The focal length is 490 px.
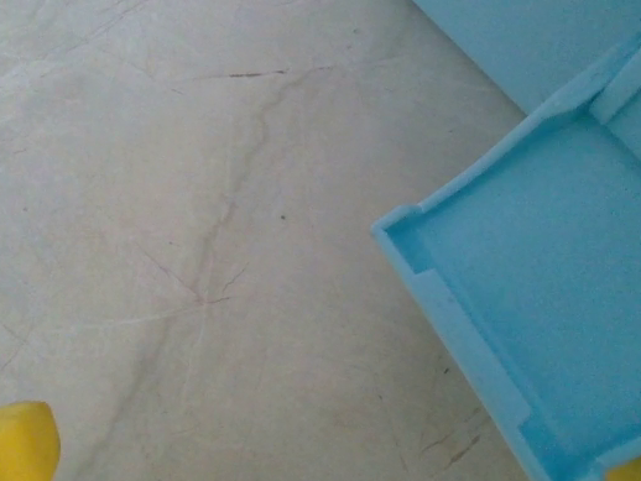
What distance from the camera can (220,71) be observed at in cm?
14.6

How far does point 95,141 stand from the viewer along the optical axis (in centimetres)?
14.7

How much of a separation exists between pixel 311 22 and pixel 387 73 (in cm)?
3.1

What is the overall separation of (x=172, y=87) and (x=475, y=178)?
0.349 ft

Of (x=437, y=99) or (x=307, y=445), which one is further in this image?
(x=437, y=99)

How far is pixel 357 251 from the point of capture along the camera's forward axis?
0.395 ft

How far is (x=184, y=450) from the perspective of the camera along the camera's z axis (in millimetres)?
113

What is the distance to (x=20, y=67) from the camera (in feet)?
0.538

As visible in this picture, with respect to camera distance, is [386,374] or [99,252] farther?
[99,252]

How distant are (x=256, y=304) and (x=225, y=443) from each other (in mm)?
33

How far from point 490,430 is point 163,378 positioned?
7.7 cm

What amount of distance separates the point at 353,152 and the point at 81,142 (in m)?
0.086

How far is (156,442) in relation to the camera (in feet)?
0.375

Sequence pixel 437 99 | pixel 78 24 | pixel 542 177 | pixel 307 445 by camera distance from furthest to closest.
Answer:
1. pixel 78 24
2. pixel 437 99
3. pixel 307 445
4. pixel 542 177

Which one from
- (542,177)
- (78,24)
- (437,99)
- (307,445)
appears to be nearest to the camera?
(542,177)

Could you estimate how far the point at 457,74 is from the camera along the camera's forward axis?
0.131 metres

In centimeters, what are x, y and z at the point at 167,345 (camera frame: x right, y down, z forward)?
(-3.9, 2.7, 12.2)

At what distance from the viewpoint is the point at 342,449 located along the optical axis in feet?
0.350

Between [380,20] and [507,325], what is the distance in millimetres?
104

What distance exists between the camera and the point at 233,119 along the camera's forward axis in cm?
14.0

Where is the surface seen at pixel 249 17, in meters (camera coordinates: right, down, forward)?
(-0.022, -0.070, 0.151)

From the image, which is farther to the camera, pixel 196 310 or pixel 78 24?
pixel 78 24

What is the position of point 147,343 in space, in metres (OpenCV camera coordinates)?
(-0.045, 0.027, 0.123)
